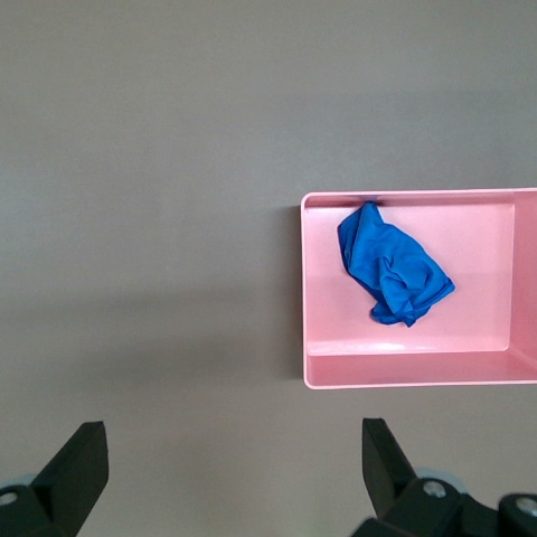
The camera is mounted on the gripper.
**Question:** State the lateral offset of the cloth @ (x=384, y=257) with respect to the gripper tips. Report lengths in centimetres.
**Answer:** right 17.4

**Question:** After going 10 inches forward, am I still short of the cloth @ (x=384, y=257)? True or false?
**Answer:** true

